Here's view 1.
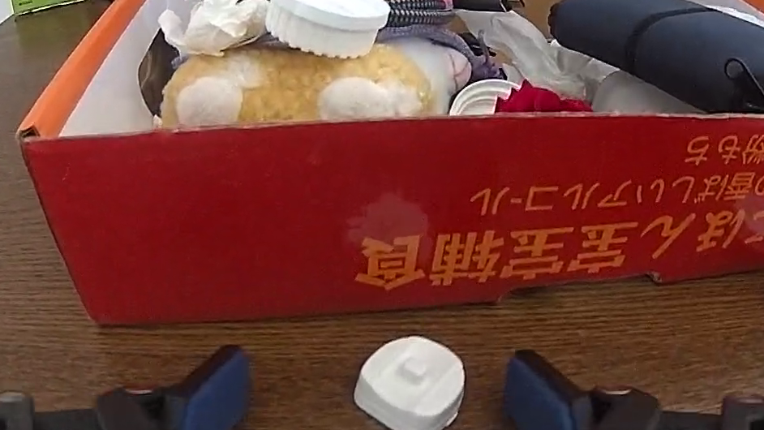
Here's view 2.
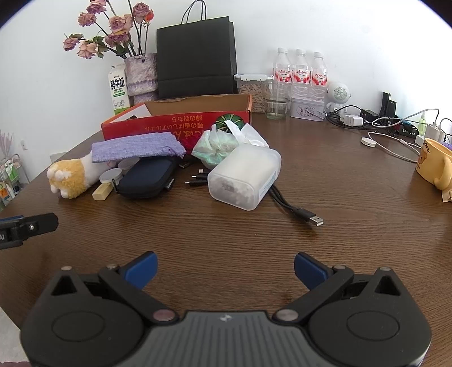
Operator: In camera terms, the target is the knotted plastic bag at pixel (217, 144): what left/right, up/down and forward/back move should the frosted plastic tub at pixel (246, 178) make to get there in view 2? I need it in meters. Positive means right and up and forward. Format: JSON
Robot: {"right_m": -0.033, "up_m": 0.053, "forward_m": 0.052}
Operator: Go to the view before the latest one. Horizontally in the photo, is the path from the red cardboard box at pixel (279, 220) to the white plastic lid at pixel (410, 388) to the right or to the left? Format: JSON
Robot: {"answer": "right"}
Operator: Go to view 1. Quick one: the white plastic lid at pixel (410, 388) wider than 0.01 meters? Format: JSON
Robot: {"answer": true}
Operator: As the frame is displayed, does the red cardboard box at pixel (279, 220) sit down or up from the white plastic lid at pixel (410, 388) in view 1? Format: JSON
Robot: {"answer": "up"}
